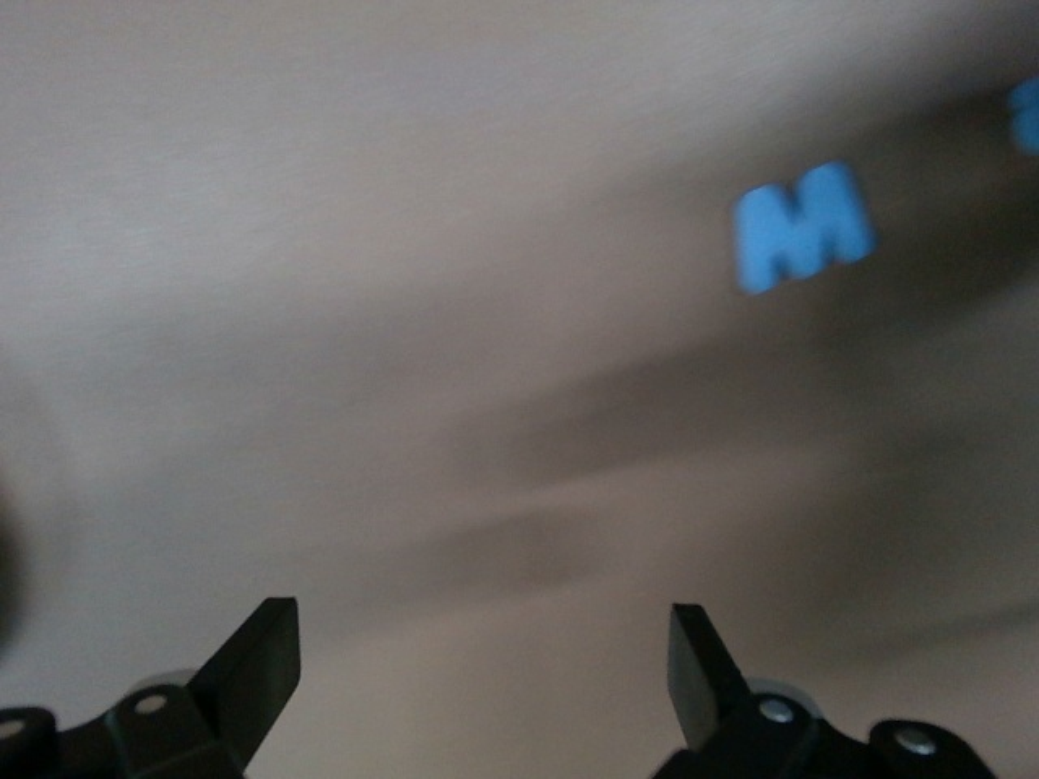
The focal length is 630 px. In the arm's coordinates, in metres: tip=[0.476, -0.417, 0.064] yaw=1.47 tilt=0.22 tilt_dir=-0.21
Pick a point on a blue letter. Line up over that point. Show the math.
Blue letter: pixel (788, 236)
Where the gripper would land: (500, 508)
Gap right in the image ≈ 0.092 m
Gap up in the image ≈ 0.097 m
Image right, in the arm's axes = (cos(yaw), sin(yaw)) = (cos(1.47), sin(1.47)) = (0.101, 0.995)
Image up, in the arm's axes = (-sin(yaw), cos(yaw)) = (-0.995, 0.101)
Move = gap right * image right + gap up * image up = 0.092 * (0.101, 0.995) + 0.097 * (-0.995, 0.101) = (-0.087, 0.101) m
New position = tip + move = (0.476, -0.417) + (-0.087, 0.101) = (0.389, -0.316) m
Distance to move = sqrt((-0.087)^2 + 0.101^2) = 0.133 m
Lined up before moving (within 0.02 m)? 0.133 >= 0.02, so no
